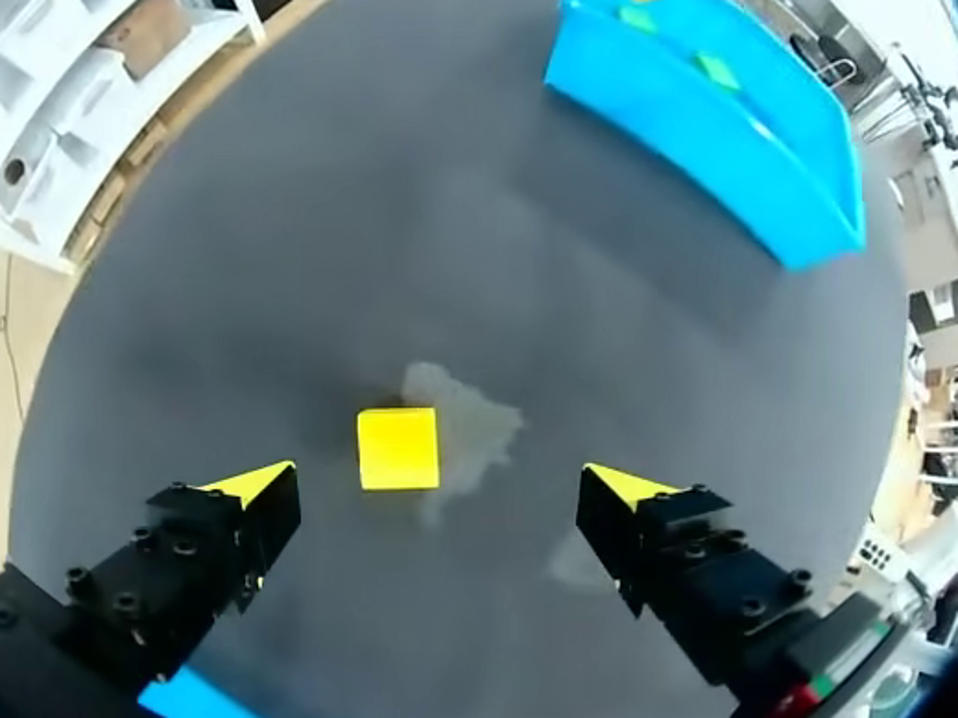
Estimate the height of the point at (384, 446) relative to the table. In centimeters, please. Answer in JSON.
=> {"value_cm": 2.9}
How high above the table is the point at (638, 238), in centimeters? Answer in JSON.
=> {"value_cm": 0.0}
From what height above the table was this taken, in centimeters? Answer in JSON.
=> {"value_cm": 17.8}
